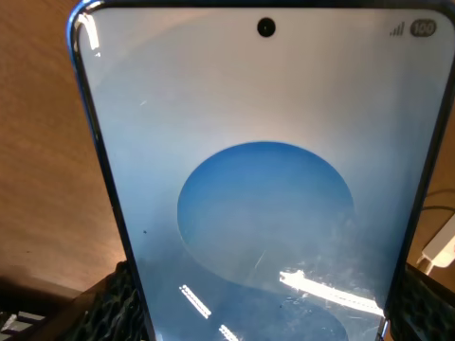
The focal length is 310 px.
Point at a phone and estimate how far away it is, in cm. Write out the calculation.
Position in the image: (266, 107)
Edge pixels: (102, 170), (431, 170)
Apparent span = 431 - 102 = 329 px
True span ≈ 7.8 cm
Distance from the camera = focal length · true span / apparent span = 310 · 7.8 / 329 = 7.3 cm
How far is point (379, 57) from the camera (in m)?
0.06
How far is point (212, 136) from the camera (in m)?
0.07
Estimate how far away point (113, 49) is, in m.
0.06
